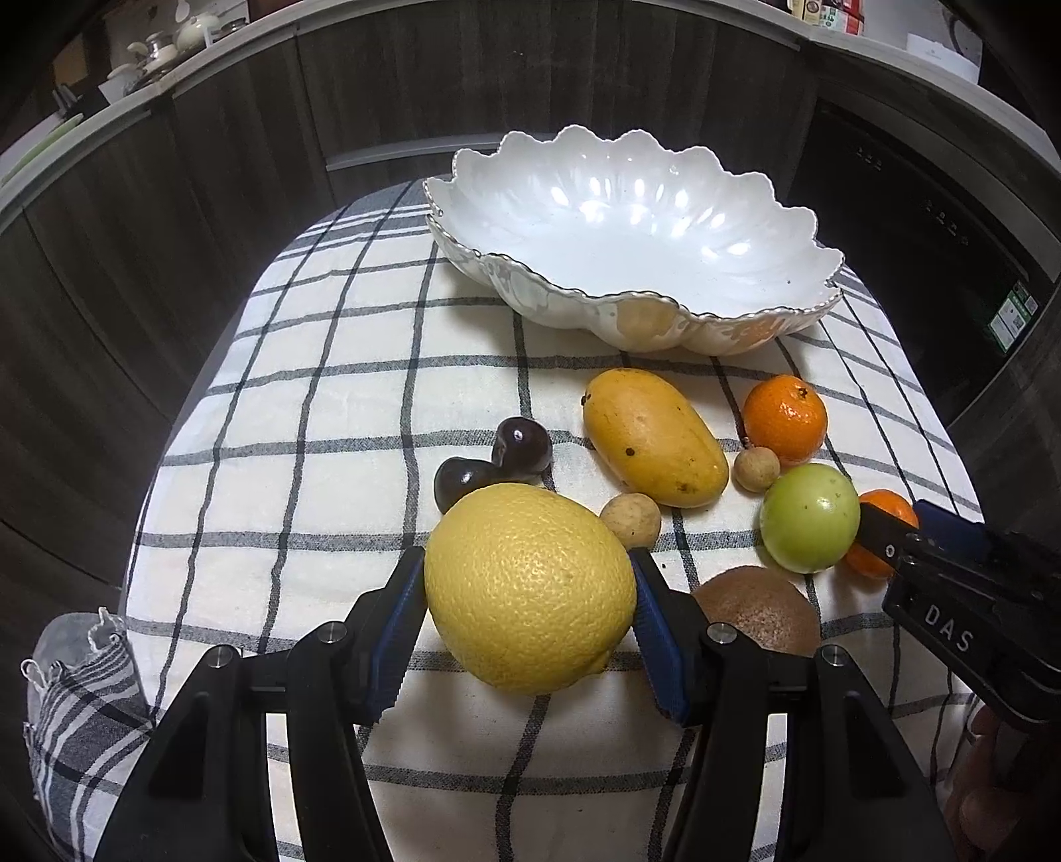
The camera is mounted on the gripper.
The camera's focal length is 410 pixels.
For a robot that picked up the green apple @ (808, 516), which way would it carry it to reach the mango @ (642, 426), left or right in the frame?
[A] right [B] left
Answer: B
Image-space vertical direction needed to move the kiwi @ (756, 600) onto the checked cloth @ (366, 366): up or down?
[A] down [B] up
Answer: B
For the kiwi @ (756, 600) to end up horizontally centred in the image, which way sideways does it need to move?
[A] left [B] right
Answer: A
